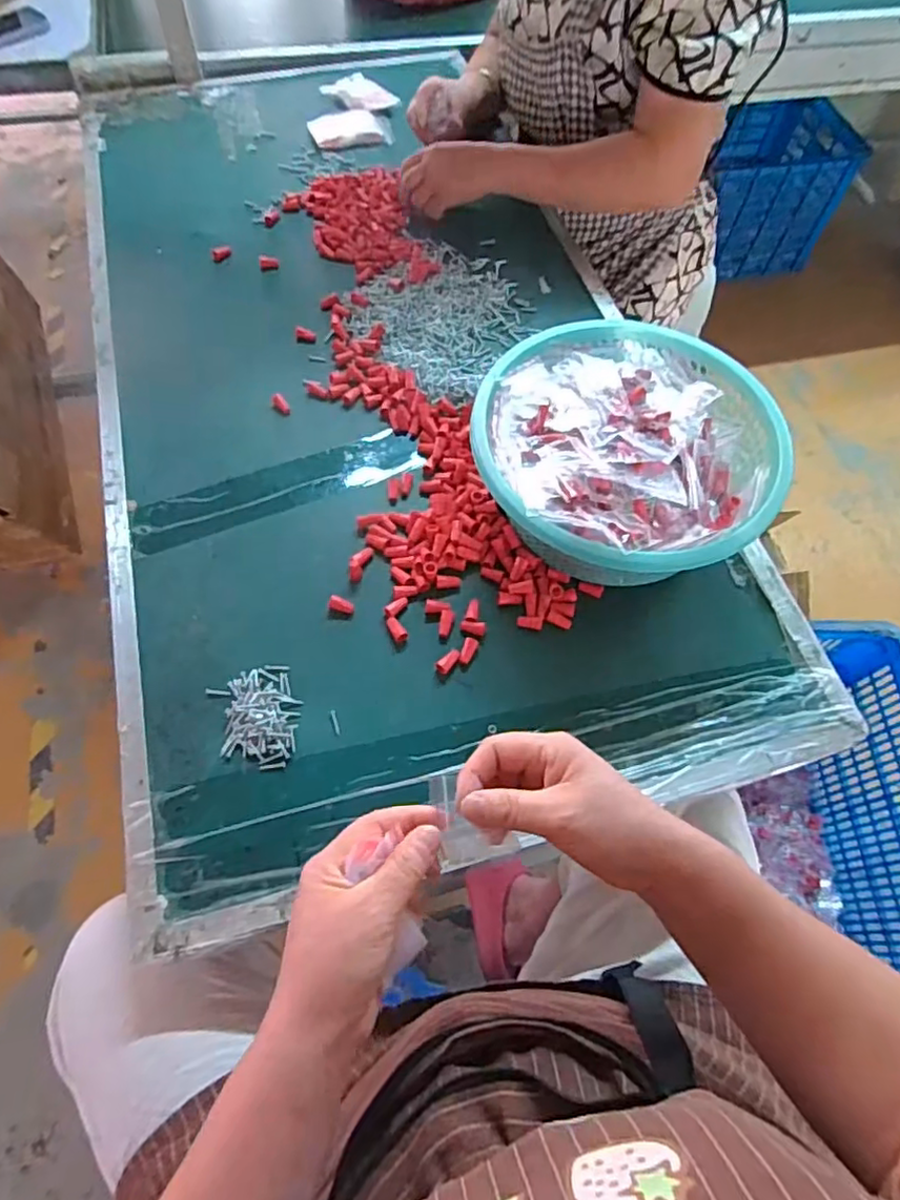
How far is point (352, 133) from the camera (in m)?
0.939
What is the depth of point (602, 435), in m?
0.553
